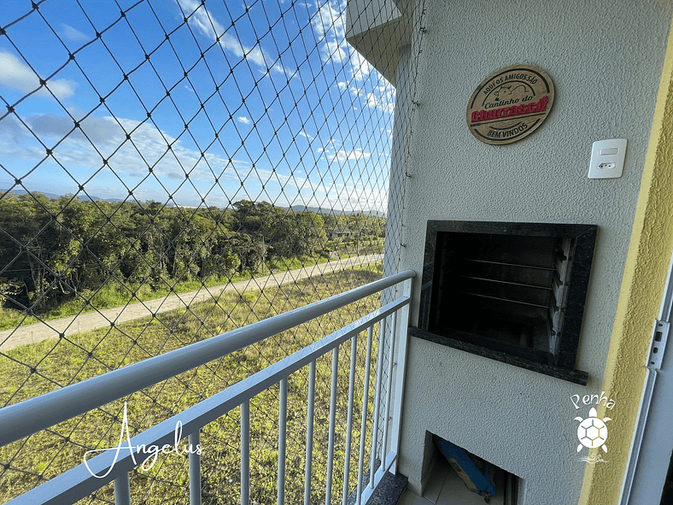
the vertical railing baluster at x=400, y=374 major axis length ... 76 centimetres
the round wooden sign at x=510, y=104_width ... 30 centimetres
the built-in barbecue grill at x=508, y=290 physical width ... 59 centimetres
farther from lens, the round wooden sign at x=510, y=104 or the vertical railing baluster at x=400, y=374 ... the vertical railing baluster
closest between the built-in barbecue grill at x=508, y=290 and the white light switch plate at x=607, y=159 ... the white light switch plate
